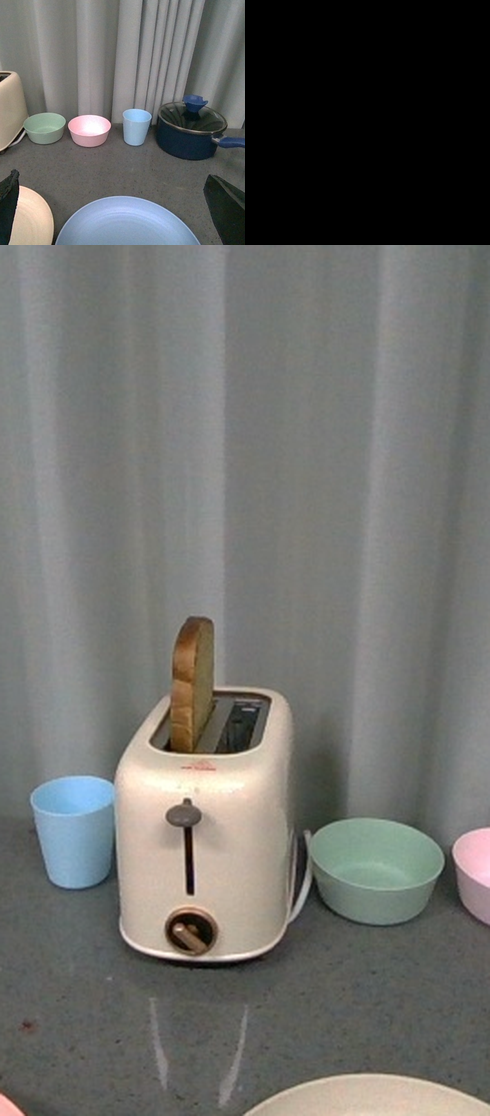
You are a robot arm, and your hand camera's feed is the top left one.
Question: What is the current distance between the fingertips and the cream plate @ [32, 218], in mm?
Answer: Approximately 344 mm.

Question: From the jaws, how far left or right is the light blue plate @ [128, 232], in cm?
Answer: Right: 5.5 cm.

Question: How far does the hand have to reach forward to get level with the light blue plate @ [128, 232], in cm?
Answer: Approximately 16.9 cm.

